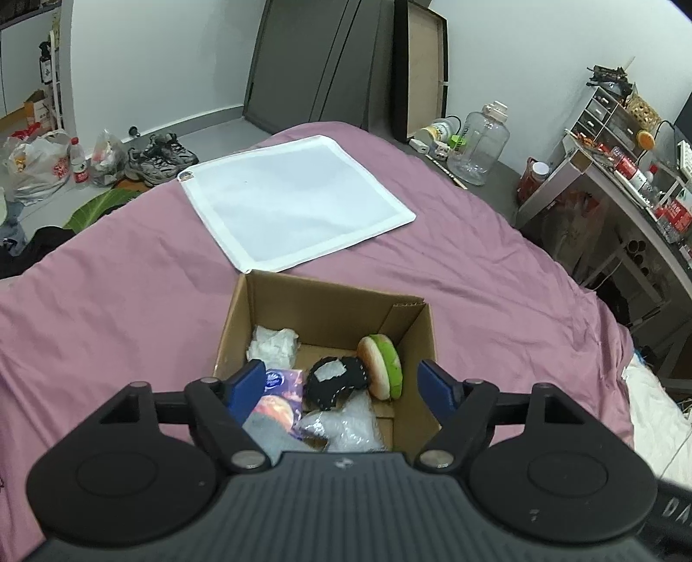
Question: Work out how far the spot at pixel 164,282 is from the camera's viewpoint. Answer in millimeters.
Answer: 310

Question: Work out how far the spot at pixel 434,235 is from the camera's viewpoint. Answer in millimeters.
Answer: 485

Question: Work out how far the spot at pixel 413,230 is from the camera's viewpoint. Answer in millimeters.
Answer: 477

Question: Work out how far the spot at pixel 402,30 is from the camera's viewpoint. Answer in millimeters.
Answer: 585

Question: Work out how far the spot at pixel 405,269 is from the camera's viewpoint. Answer in millimeters.
Answer: 408

